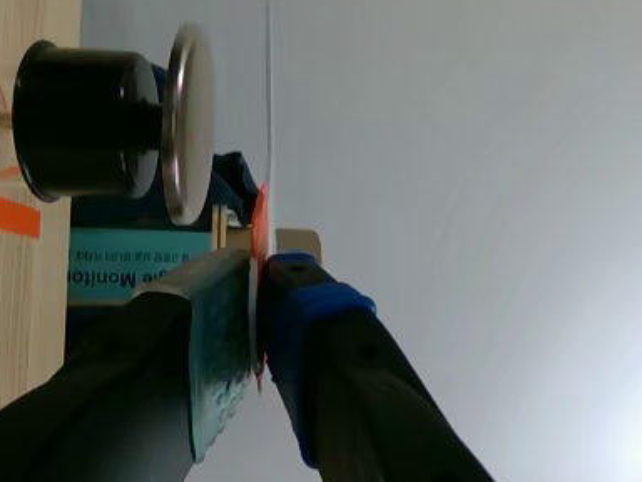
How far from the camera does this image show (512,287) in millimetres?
1267

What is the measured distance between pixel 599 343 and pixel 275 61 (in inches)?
35.34

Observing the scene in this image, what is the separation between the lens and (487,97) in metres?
1.02

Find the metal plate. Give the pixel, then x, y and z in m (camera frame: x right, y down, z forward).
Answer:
(188, 117), at (-0.031, -0.028, 0.152)

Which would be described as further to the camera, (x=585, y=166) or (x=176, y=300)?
(x=585, y=166)

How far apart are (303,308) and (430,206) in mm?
1065

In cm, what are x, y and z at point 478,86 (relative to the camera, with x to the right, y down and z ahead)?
(24.2, -23.7, 100.8)

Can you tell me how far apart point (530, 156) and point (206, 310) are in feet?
3.45

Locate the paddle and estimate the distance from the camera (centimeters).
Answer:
[270, 92], 100.5 centimeters

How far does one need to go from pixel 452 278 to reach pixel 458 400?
0.40 metres

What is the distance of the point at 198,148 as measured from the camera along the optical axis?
16.5 cm

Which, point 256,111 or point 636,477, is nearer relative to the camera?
point 256,111

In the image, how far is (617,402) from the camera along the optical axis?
4.889 feet

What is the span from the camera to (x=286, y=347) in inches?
4.31

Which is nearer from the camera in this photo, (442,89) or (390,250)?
(442,89)

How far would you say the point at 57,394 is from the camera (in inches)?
3.04

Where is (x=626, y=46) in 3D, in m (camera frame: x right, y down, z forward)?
(0.450, -0.288, 0.965)

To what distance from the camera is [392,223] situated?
46.19 inches

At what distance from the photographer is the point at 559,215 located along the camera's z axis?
115.3 cm
